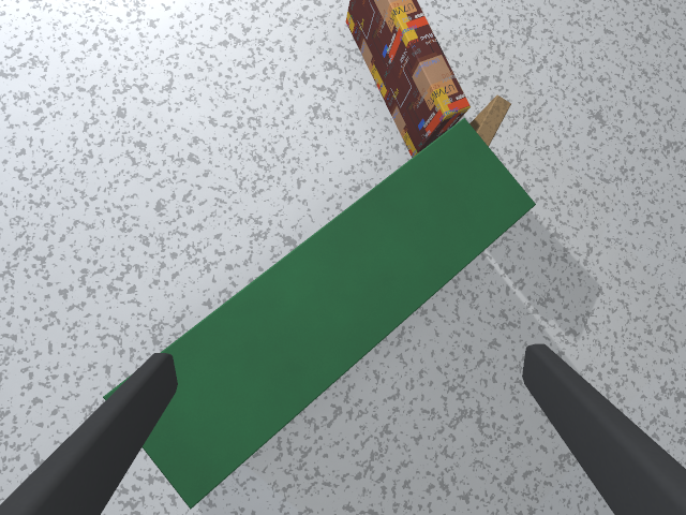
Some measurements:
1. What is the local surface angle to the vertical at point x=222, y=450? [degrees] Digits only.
90
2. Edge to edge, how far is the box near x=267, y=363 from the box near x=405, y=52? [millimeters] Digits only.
11
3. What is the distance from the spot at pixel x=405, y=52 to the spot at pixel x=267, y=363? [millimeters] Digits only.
222
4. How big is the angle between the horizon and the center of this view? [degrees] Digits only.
79
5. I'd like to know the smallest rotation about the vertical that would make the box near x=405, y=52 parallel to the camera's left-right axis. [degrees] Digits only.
65
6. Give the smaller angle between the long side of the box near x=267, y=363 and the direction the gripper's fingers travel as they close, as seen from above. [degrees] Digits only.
38
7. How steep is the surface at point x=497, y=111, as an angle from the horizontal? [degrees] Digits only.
1
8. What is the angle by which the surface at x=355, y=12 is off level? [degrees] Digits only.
90
